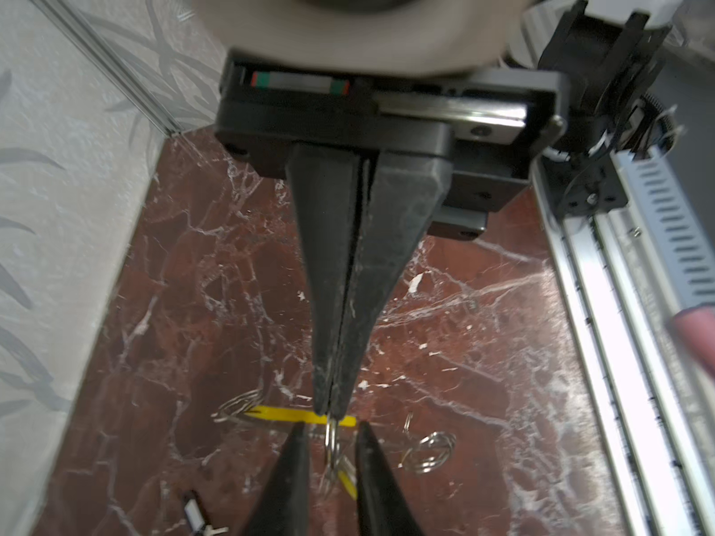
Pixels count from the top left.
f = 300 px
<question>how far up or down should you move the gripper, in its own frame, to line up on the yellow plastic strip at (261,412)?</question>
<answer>Down 9.1 in</answer>
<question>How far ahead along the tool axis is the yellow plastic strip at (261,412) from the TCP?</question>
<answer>7.8 in</answer>
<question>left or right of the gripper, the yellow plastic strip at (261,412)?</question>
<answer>Left</answer>
